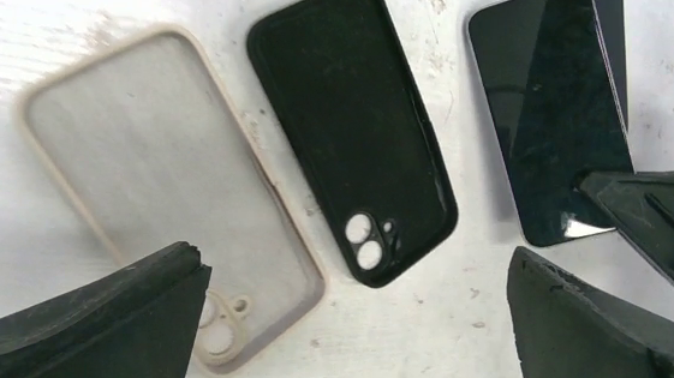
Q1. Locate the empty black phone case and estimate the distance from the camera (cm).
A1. (351, 131), 27 cm

